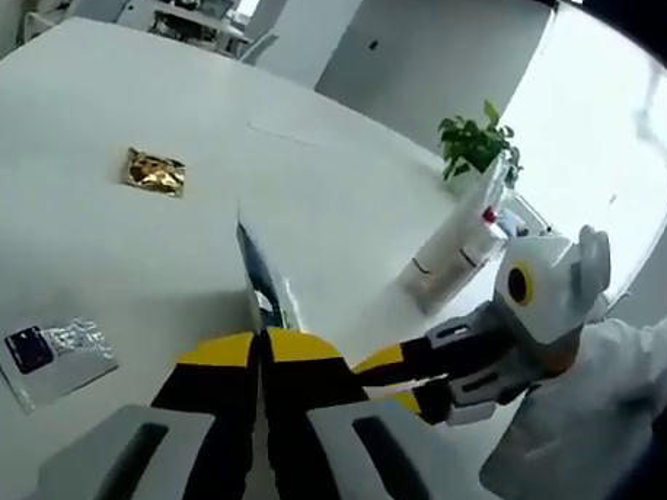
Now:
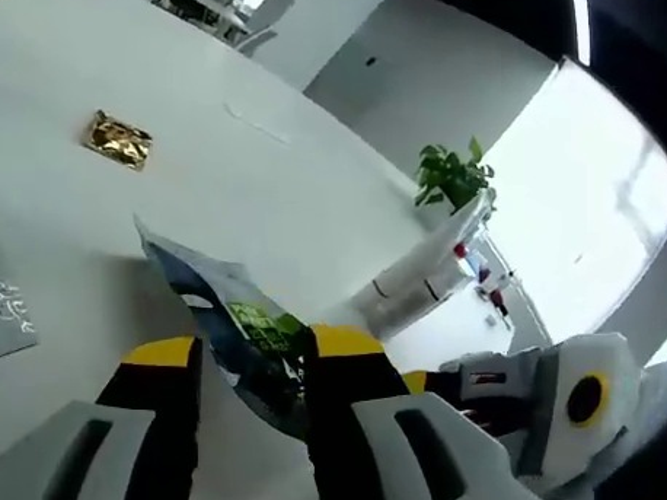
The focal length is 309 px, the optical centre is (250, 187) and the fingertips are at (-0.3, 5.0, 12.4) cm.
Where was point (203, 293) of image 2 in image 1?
[266, 294]
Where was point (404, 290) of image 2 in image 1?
[443, 263]
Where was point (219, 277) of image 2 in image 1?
[273, 277]
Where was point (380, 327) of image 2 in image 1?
[428, 301]
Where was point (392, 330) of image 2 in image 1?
[440, 302]
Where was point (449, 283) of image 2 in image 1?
[483, 249]
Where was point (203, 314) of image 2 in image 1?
[266, 315]
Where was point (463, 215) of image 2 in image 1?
[486, 180]
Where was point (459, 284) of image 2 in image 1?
[493, 248]
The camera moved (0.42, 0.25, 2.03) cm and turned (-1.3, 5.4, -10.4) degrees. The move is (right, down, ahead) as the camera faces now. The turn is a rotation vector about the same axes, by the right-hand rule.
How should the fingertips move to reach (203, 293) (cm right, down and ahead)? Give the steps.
Match in image 1: (266, 294)
Lens distortion: too large to triangulate
Depth by eye ~ 14.6 cm
Right of the camera ~ -2.4 cm
Down from the camera ~ 5.3 cm
From the fingertips = (right, down, depth) - fingertips = (-2.4, 5.3, 14.6) - (-0.3, 5.0, 12.4) = (-2.1, 0.3, 2.2) cm
Between the fingers? no
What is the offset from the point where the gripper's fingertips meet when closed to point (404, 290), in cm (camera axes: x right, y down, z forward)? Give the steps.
Match in image 1: (443, 263)
Lens distortion: too large to triangulate
Depth by eye ~ 28.2 cm
Right of the camera ~ 16.1 cm
Down from the camera ~ 10.8 cm
From the fingertips = (right, down, depth) - fingertips = (16.1, 10.8, 28.2) - (-0.3, 5.0, 12.4) = (16.4, 5.8, 15.8) cm
Between the fingers? no
